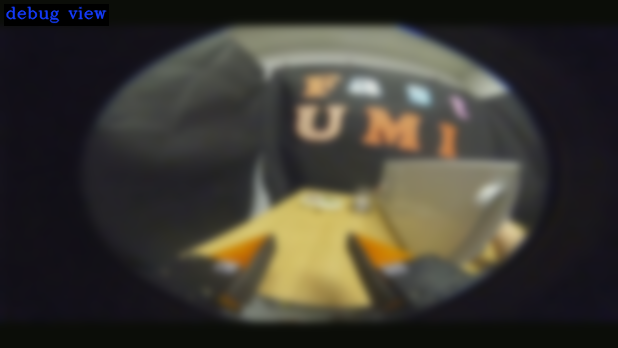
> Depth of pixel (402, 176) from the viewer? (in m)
about 0.409 m
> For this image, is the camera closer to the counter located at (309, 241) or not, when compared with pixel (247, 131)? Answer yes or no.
yes
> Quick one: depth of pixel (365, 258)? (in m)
about 0.100 m
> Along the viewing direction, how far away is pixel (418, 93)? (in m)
about 0.698 m
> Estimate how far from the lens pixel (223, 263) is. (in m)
about 0.075 m
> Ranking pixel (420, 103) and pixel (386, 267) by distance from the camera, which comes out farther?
pixel (420, 103)
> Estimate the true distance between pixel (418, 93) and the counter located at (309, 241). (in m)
about 1.154 m
